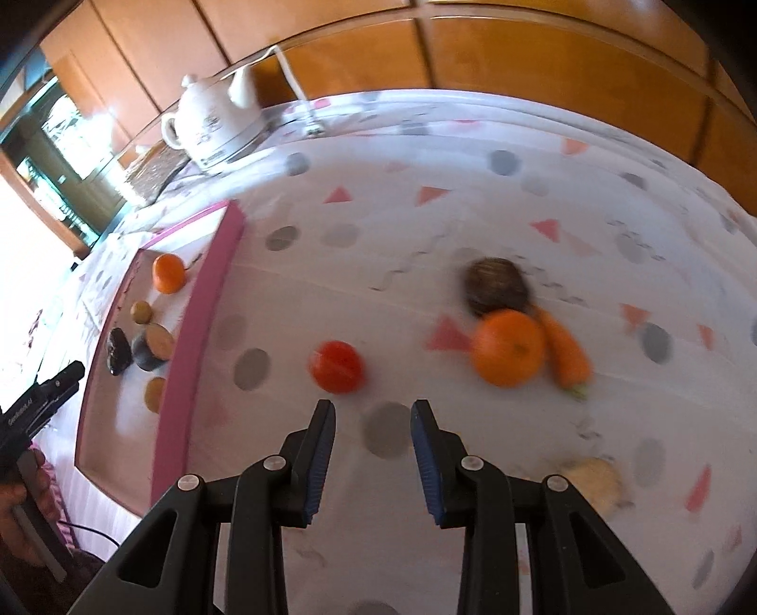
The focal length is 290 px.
Trimming one side off the image so that the large round orange at (508, 347) stays in, which side goes, the left or right?
Answer: left
Suppose the red fruit at (335, 364) is dragged straight away from the large round orange at (508, 347). Which way does it move in the camera's view, left or right?
Answer: left
Is less or more of the dark round fruit at (495, 285) found on the photo's left half than on its right half?
Answer: less
With x increasing to the right across the image, is the x-coordinate of the red fruit at (335, 364) less than that of the dark round fruit at (495, 285)?
Answer: yes
